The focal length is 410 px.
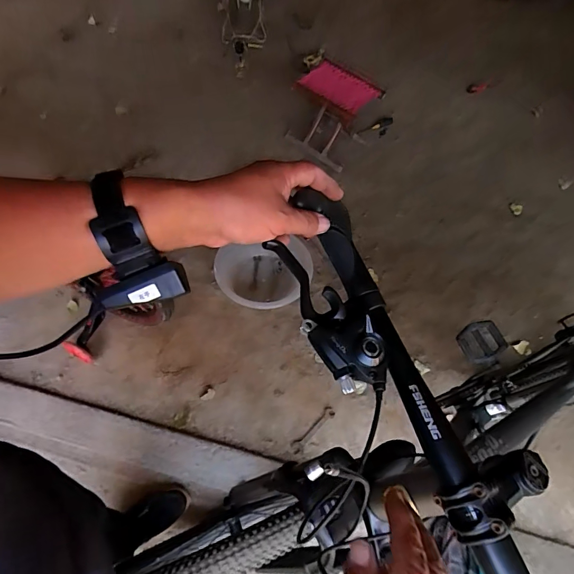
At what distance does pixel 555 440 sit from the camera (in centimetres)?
125.2

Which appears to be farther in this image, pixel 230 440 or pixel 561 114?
pixel 561 114

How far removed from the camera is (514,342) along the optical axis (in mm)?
1405

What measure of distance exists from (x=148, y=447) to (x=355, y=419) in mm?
625

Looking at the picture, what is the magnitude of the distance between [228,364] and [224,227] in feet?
3.527

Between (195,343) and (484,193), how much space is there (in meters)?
1.285

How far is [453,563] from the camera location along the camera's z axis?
1.037 metres

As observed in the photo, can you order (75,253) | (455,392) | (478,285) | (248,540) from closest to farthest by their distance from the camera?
(75,253), (248,540), (455,392), (478,285)

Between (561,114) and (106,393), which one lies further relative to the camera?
(561,114)

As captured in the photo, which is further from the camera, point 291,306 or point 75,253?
point 291,306

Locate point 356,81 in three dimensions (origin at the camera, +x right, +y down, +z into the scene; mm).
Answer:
(260, -770, 1534)

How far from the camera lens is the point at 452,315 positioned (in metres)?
1.465

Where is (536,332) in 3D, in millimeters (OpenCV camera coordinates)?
(873, 158, 1433)

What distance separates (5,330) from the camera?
137.7 cm

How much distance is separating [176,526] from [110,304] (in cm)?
97.2

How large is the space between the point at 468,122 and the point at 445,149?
159 millimetres

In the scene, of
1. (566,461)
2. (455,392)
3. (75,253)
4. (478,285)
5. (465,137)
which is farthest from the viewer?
(465,137)

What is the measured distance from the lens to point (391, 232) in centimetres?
159.1

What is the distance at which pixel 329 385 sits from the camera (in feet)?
4.424

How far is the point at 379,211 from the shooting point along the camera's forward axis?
1.621m

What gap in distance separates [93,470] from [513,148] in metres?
1.987

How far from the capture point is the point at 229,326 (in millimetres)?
1429

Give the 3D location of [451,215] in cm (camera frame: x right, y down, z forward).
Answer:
(65.1, -28.4, 162.8)
